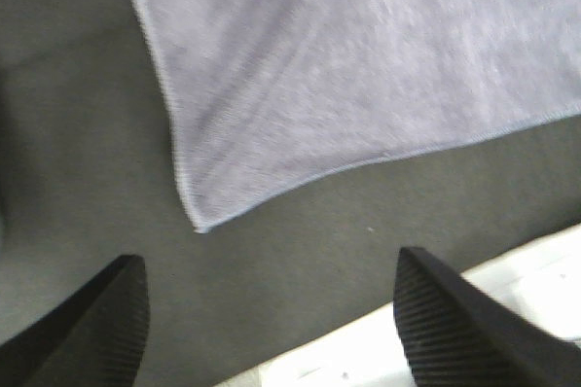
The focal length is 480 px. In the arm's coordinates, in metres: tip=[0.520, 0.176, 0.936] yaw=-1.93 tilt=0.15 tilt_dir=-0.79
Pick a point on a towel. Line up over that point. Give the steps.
Towel: pixel (367, 64)
Where the gripper would land: (243, 139)
Error right in the picture: about 0.081 m
Error up in the picture: about 0.050 m
Picture right, in the arm's axes = (cos(yaw), sin(yaw)) = (cos(-1.93), sin(-1.93)) = (-0.352, -0.936)
Picture up, in the arm's axes = (-sin(yaw), cos(yaw)) = (0.936, -0.352)
Move = error right * picture right + error up * picture up = 0.081 * (-0.352, -0.936) + 0.050 * (0.936, -0.352) = (0.018, -0.093) m
Target = tip + move = (0.520, 0.176) + (0.018, -0.093) = (0.538, 0.083) m
Distance to move = sqrt(0.018^2 + (-0.093)^2) = 0.095 m
Lined up already (within 0.02 m)? 0.095 >= 0.02, so no
